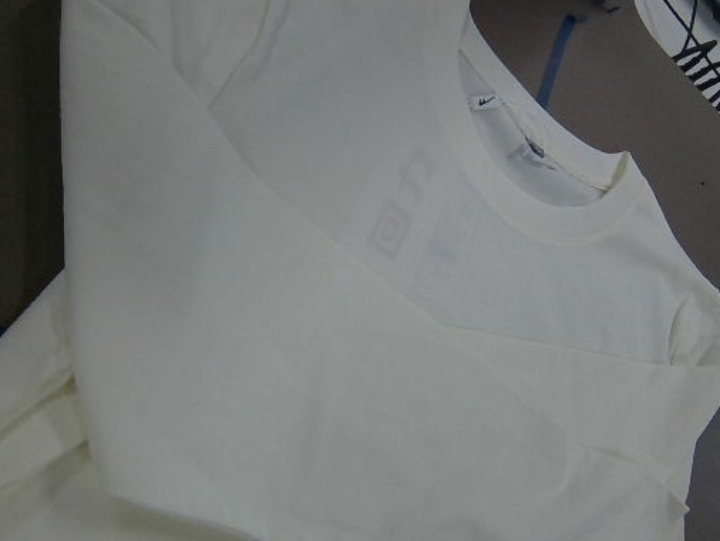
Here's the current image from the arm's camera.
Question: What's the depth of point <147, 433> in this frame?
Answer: 27 cm

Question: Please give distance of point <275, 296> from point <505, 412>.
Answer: 16 cm

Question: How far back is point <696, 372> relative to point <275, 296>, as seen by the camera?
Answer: 16 cm

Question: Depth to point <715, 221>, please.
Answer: 54 cm

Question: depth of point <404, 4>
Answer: 38 cm

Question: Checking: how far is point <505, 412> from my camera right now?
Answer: 37 cm

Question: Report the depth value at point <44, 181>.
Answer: 26 cm

